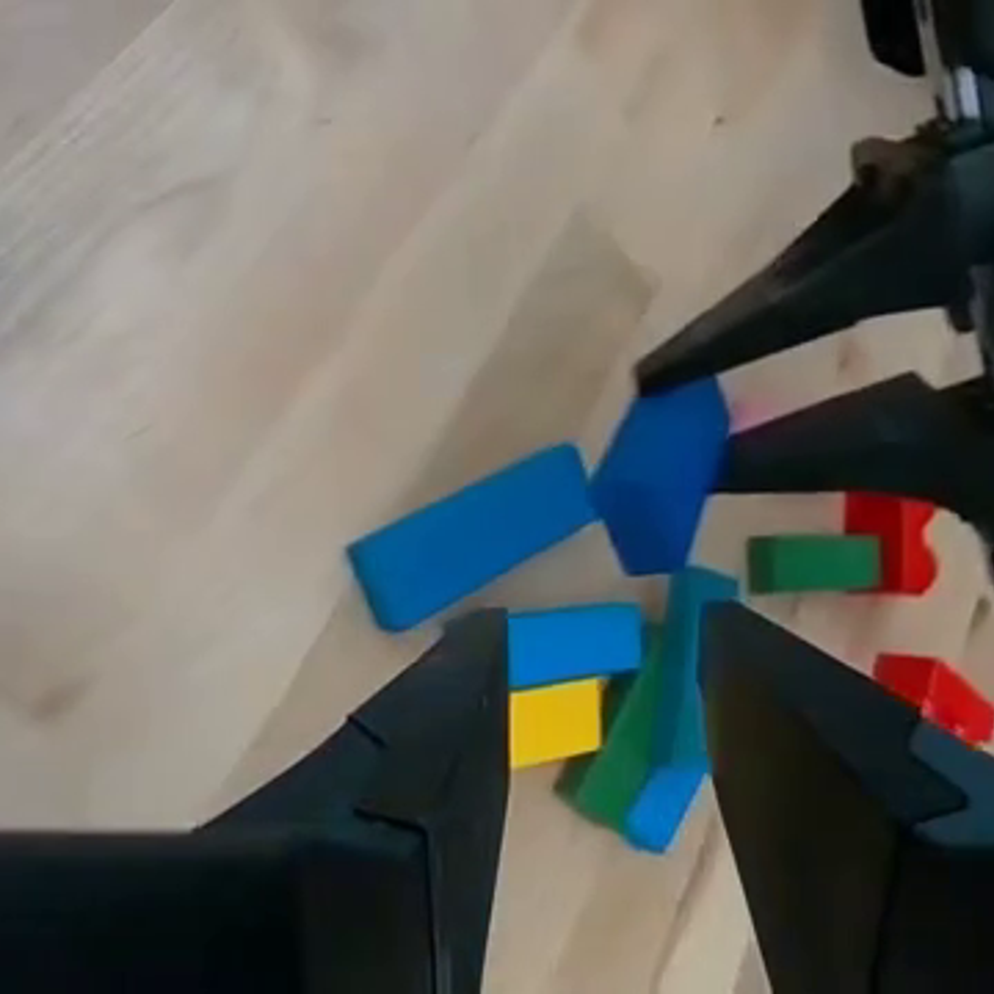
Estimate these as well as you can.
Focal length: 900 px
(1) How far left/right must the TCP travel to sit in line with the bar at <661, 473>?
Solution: Right: 23 mm.
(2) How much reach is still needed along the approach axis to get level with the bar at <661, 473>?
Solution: 102 mm.
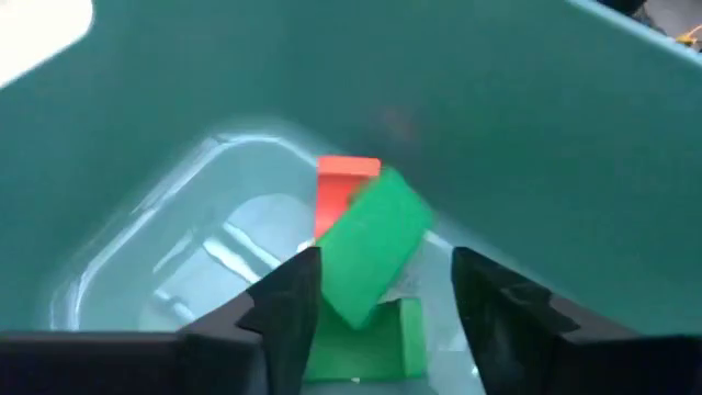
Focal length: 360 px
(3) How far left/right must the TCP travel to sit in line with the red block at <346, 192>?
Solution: Left: 14 mm.
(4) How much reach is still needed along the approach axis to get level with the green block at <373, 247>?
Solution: 17 mm.
